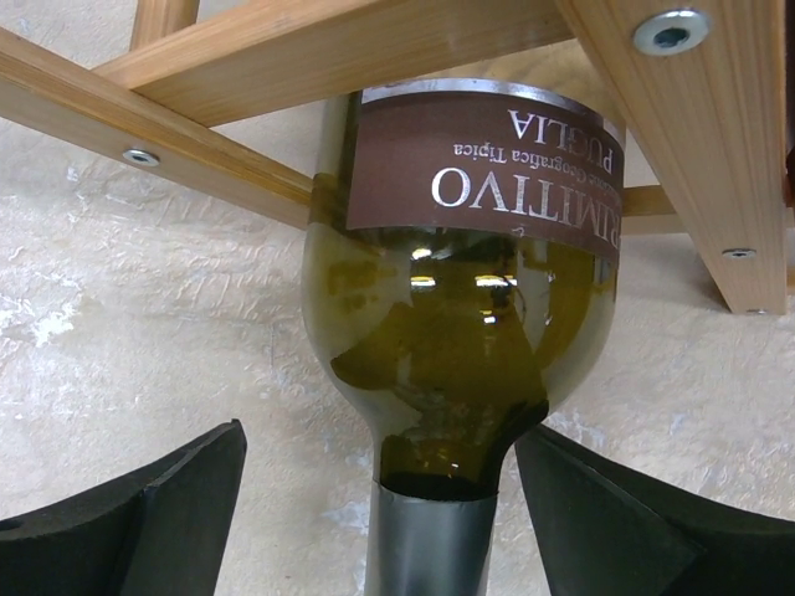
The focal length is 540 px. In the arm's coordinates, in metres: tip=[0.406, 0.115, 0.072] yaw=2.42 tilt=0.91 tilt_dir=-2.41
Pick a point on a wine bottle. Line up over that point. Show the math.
Wine bottle: pixel (465, 230)
Spot straight below the gripper: (379, 437)
Gap right in the picture ~ 0.009 m
Gap up in the picture ~ 0.041 m
Picture right, in the arm's axes = (cos(yaw), sin(yaw)) = (cos(2.42), sin(2.42)) = (-0.751, 0.661)
Picture up, in the arm's axes = (-sin(yaw), cos(yaw)) = (-0.661, -0.751)
Move = gap right * picture right + gap up * picture up = 0.009 * (-0.751, 0.661) + 0.041 * (-0.661, -0.751) = (-0.034, -0.025) m
New position = tip + move = (0.406, 0.115) + (-0.034, -0.025) = (0.372, 0.090) m
Distance to move = sqrt((-0.034)**2 + (-0.025)**2) = 0.042 m
Already lined up (within 0.02 m)? 0.042 >= 0.02, so no
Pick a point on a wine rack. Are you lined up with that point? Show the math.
Wine rack: pixel (278, 55)
Spot straight below the gripper: (379, 437)
Gap right in the picture ~ -0.025 m
Gap up in the picture ~ 0.067 m
Picture right, in the arm's axes = (cos(yaw), sin(yaw)) = (cos(2.42), sin(2.42)) = (-0.751, 0.661)
Picture up, in the arm's axes = (-sin(yaw), cos(yaw)) = (-0.661, -0.751)
Move = gap right * picture right + gap up * picture up = -0.025 * (-0.751, 0.661) + 0.067 * (-0.661, -0.751) = (-0.026, -0.067) m
New position = tip + move = (0.406, 0.115) + (-0.026, -0.067) = (0.380, 0.048) m
Distance to move = sqrt((-0.026)**2 + (-0.067)**2) = 0.072 m
Lined up (within 0.02 m)? 0.072 >= 0.02, so no
